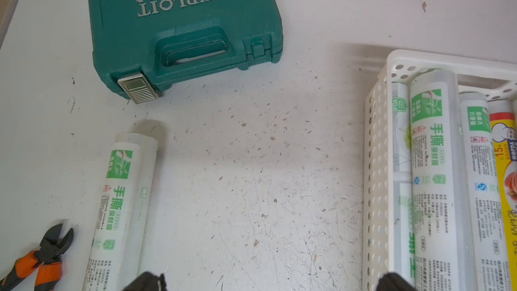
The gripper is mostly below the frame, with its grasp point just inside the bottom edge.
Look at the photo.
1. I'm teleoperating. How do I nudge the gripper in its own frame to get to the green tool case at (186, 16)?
4.3 inches left / 4.1 inches up / 11.0 inches forward
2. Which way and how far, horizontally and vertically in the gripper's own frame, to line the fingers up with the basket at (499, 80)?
11.2 inches right / 1.5 inches up
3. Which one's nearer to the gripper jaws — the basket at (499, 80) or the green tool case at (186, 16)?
the green tool case
